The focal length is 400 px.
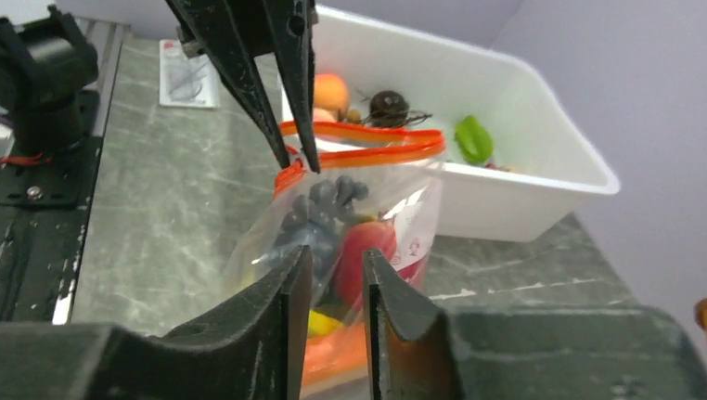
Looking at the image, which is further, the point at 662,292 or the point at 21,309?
the point at 662,292

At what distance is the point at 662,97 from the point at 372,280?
652 mm

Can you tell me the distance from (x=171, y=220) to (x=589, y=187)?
1.573 feet

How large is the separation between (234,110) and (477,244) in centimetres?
40.4

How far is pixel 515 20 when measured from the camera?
82.6 cm

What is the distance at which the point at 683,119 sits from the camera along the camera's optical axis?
21.32 inches

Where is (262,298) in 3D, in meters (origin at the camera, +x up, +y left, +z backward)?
(-0.022, 0.021, -0.092)

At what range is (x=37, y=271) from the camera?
0.36 meters

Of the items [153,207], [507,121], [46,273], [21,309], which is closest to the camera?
[21,309]

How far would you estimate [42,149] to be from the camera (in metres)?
0.43

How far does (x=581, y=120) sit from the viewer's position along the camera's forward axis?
683 mm

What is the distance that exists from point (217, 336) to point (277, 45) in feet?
0.49

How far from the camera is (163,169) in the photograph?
489mm

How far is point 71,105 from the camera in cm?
42.7

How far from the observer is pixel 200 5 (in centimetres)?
16.4

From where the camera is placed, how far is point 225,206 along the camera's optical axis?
1.575 feet

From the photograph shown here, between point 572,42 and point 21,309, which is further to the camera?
point 572,42

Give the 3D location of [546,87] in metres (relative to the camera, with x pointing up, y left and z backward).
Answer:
(0.175, -0.301, -0.630)

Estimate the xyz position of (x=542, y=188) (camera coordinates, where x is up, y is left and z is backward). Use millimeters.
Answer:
(12, -210, -448)

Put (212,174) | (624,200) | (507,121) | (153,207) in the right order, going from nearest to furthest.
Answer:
(153,207)
(212,174)
(624,200)
(507,121)

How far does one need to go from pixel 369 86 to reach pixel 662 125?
428 millimetres

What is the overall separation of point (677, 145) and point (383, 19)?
52.1cm

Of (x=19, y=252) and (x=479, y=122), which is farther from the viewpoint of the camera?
(x=479, y=122)
